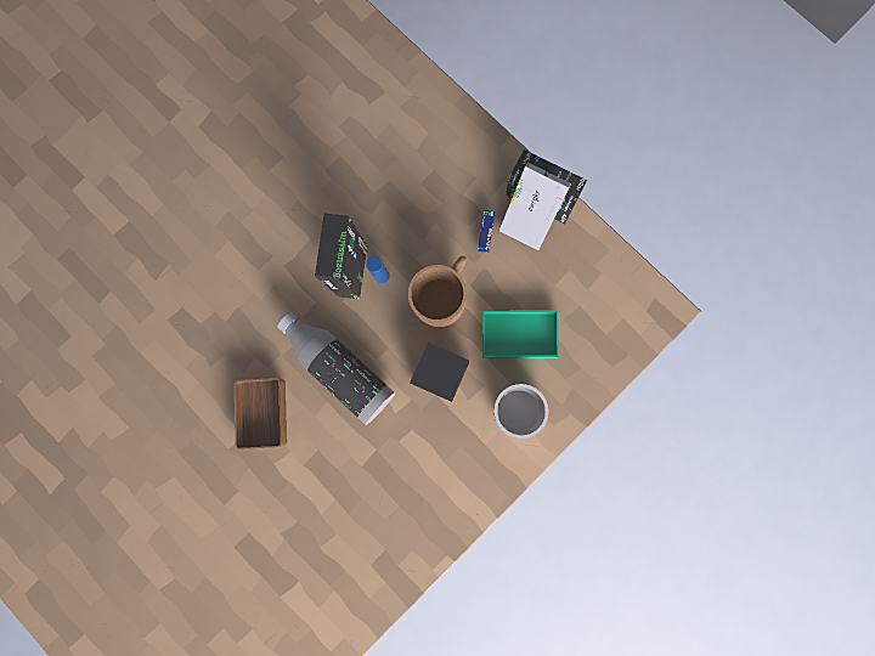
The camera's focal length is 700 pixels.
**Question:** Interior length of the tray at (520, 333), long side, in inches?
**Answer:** 4.1

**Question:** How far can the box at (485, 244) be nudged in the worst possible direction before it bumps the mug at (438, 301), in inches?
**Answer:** 1.1

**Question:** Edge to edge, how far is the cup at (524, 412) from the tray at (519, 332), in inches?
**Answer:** 1.6

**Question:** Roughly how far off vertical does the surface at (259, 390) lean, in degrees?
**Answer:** 90

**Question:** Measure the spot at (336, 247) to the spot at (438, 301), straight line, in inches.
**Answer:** 8.3

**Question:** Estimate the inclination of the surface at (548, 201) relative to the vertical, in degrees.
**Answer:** 31

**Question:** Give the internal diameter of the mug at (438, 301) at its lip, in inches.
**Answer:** 2.9

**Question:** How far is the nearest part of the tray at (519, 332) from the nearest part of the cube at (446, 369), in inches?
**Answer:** 0.9

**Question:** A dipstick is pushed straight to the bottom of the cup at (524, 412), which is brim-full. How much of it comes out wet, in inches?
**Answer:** 2.0

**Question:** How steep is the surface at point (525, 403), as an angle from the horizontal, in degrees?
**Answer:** 0

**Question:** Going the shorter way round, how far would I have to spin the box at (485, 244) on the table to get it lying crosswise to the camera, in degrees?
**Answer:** 80

